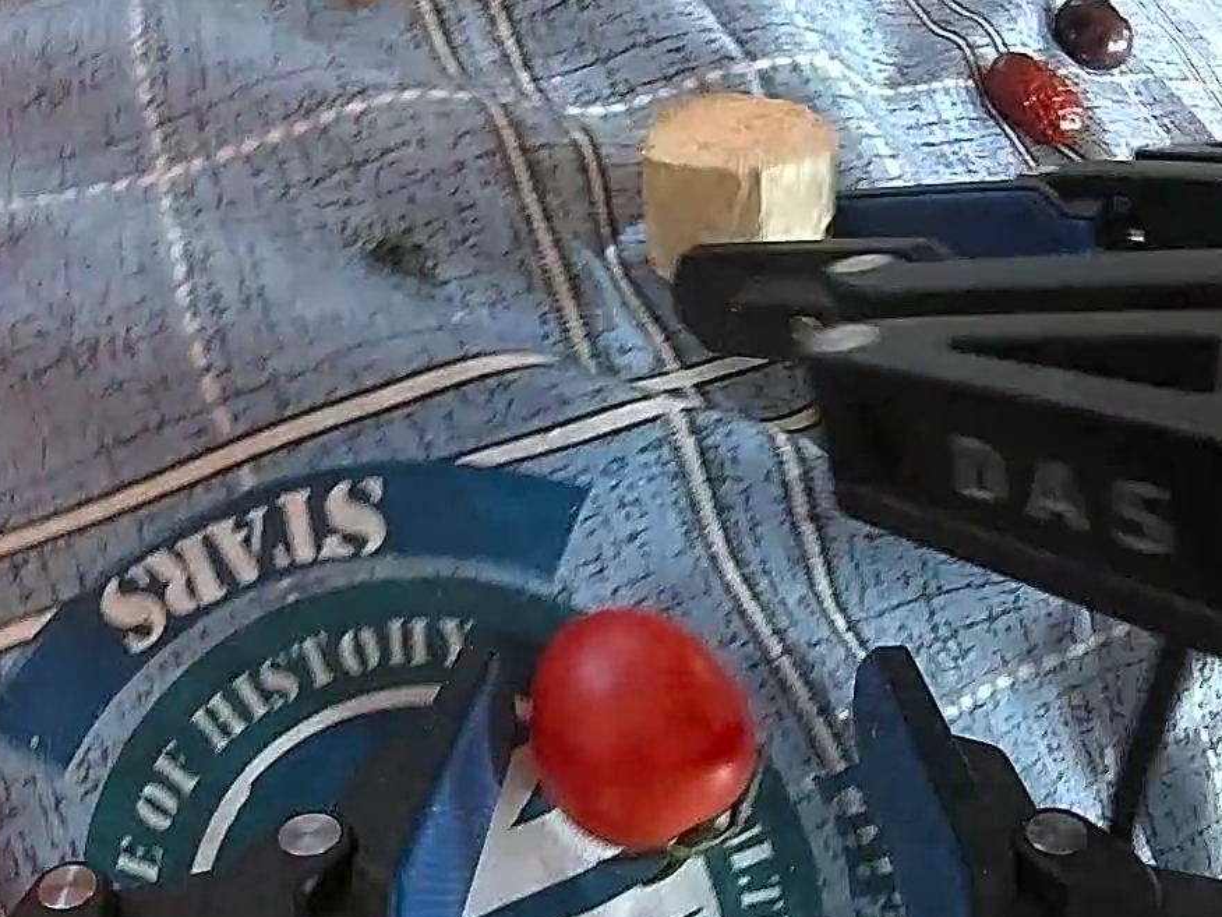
The z-distance from the camera to the red cherry tomato is 110 mm.
Edge to edge, the red cherry tomato spans 35 mm.
